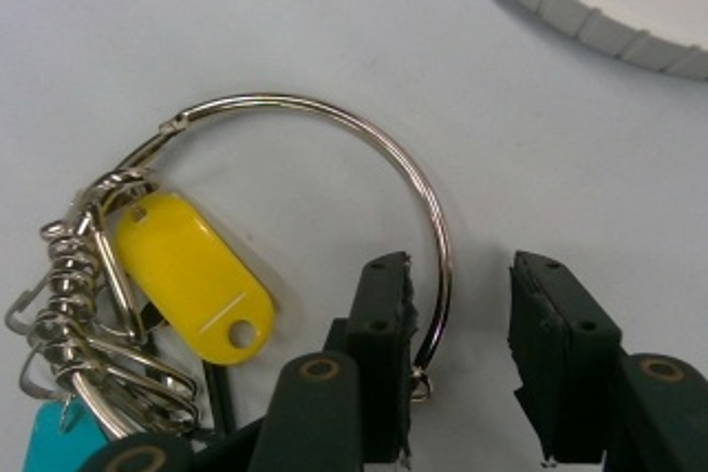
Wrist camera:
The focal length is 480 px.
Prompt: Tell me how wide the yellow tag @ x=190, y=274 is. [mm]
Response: 22

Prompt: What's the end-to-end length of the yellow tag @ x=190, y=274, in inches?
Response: 1.9

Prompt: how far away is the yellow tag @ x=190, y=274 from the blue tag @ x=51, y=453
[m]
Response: 0.067

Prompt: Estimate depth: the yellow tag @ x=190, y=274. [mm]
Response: 115

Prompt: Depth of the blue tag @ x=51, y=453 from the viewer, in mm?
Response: 128

